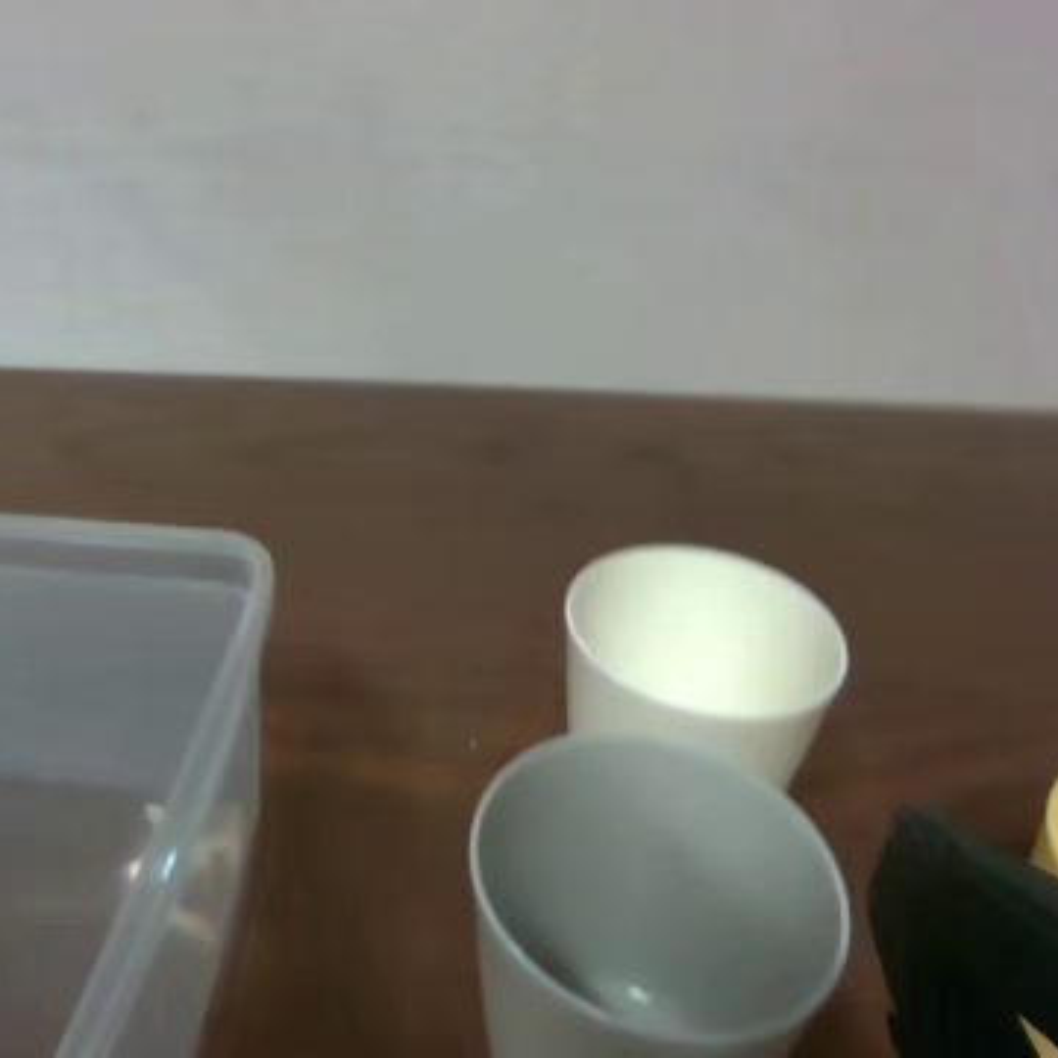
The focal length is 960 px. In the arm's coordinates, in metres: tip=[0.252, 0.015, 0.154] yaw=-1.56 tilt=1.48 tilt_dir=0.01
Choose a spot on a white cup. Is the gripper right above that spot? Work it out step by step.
White cup: at (709, 648)
Going straight down, the gripper lands: below the image
Offset right in the image ≈ 0.091 m
Offset up in the image ≈ 0.179 m
Image right, in the arm's axes = (cos(yaw), sin(yaw)) = (cos(-1.56), sin(-1.56)) = (0.011, -1.000)
Image up, in the arm's axes = (-sin(yaw), cos(yaw)) = (1.000, 0.011)
Move = offset right · image right + offset up · image up = 0.091 · (0.011, -1.000) + 0.179 · (1.000, 0.011) = (0.180, -0.089) m
Target = tip + move = (0.252, 0.015) + (0.180, -0.089) = (0.432, -0.074) m
Distance to move = √(0.180² + (-0.089)²) = 0.201 m
Lined up (within 0.02 m)? 0.201 ≥ 0.02, so no
